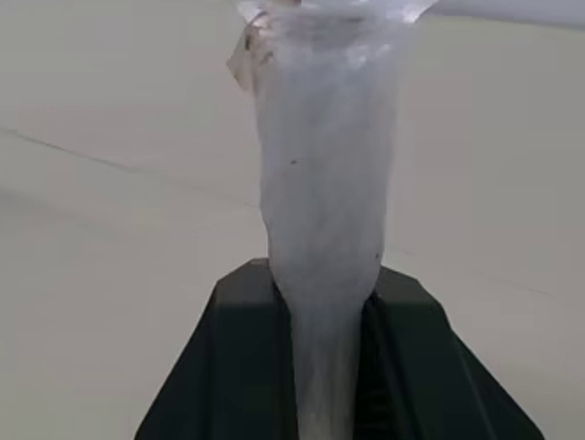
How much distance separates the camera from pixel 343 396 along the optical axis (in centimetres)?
8.2

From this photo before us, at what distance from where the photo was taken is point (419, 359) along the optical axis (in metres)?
0.070

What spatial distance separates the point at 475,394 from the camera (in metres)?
0.069

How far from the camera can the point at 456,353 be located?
72 mm

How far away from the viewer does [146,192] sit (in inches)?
11.75

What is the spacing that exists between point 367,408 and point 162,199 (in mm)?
226

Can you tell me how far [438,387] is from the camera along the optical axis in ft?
0.224

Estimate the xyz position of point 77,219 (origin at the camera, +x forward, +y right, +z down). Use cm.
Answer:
(27.8, -8.7, 0.0)

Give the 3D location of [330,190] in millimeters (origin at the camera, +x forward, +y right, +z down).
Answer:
(74, 4, -3)

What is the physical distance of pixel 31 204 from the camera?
290 millimetres

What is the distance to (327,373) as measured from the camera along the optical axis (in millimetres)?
81

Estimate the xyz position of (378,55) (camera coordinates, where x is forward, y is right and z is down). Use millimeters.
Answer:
(71, 9, -16)

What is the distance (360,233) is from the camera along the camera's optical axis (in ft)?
0.250

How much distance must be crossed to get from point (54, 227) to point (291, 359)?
0.224 m

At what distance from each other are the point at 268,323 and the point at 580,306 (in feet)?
0.586
